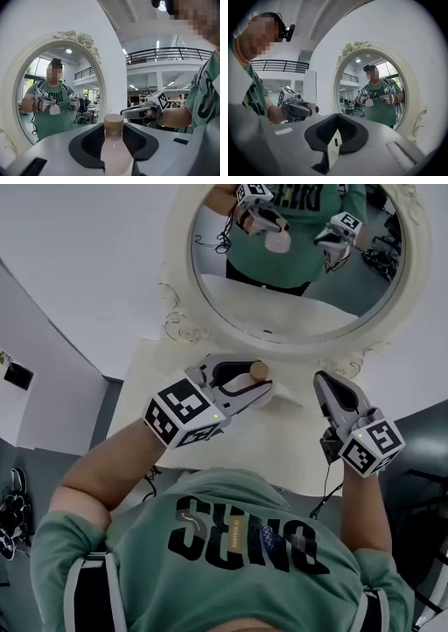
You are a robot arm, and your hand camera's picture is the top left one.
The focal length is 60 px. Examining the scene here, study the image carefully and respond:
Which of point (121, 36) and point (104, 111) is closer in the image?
point (104, 111)

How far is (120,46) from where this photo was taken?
91.7 cm

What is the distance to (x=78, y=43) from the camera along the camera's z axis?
257mm

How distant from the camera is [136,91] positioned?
6.250m

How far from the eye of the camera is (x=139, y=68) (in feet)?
8.553

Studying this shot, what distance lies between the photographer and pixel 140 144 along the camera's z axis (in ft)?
0.168

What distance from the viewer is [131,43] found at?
12.293 feet

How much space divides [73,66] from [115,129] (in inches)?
274.79

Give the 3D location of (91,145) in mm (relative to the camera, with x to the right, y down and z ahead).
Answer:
(-28, 79, 62)

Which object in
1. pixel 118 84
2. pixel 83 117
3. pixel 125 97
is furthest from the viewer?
pixel 83 117

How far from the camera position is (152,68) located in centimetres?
228.7

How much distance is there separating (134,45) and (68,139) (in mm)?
5295

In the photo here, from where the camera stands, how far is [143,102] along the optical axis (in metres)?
0.228

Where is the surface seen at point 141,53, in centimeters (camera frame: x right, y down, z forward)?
(169.7, -194.8, 290.8)

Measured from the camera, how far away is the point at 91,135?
6.9 cm

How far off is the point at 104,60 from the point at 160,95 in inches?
16.12

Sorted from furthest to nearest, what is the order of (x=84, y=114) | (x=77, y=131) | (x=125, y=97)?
(x=84, y=114) > (x=125, y=97) > (x=77, y=131)

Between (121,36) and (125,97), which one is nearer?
(125,97)

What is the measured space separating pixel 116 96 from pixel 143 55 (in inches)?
133.12

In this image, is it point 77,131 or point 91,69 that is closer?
point 77,131

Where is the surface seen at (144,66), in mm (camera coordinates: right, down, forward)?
(1531, -1025, 2456)

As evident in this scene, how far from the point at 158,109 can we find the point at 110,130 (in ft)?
0.567

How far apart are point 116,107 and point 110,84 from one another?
25.1 cm
